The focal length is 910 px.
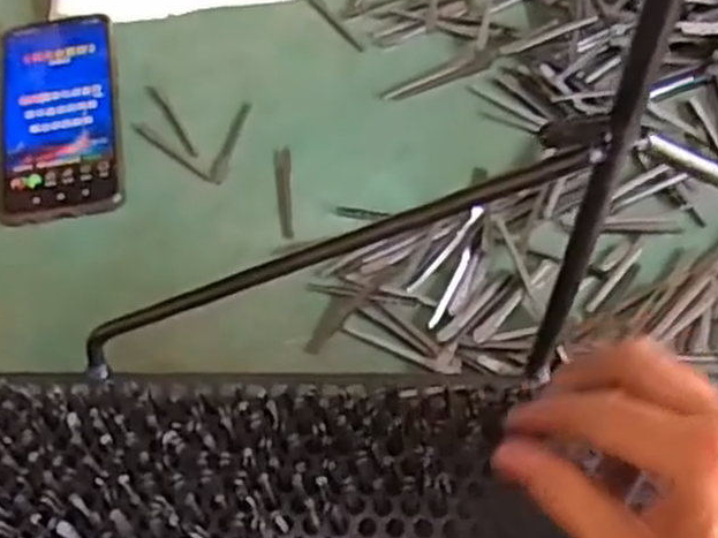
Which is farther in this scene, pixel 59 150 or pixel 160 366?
pixel 59 150

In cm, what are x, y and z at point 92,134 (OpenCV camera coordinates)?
(-17.0, -8.6, 57.3)

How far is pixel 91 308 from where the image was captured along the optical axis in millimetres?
538

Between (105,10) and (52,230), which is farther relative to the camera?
(105,10)

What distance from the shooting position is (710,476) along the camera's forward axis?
0.285m

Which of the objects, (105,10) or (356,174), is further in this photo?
(105,10)

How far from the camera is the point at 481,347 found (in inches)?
19.41

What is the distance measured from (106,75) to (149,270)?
149 mm

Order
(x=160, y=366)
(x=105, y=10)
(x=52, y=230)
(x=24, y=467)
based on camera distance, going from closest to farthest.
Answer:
(x=24, y=467) < (x=160, y=366) < (x=52, y=230) < (x=105, y=10)

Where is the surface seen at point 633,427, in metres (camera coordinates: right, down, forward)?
(0.092, 0.054, 0.311)

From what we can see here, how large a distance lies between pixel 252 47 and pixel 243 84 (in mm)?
35

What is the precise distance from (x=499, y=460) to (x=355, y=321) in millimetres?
180

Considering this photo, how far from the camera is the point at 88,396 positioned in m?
0.404

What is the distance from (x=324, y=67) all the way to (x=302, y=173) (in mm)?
87

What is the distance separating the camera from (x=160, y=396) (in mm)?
403

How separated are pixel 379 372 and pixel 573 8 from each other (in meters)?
0.295

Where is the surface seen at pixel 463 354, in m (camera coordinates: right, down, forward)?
(0.056, 0.046, 0.491)

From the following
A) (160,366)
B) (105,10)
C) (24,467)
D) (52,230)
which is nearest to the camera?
(24,467)

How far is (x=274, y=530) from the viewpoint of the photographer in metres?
0.380

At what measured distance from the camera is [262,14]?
643mm

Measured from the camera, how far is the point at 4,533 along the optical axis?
1.216ft

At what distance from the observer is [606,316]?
50.3 cm

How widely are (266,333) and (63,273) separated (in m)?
0.135
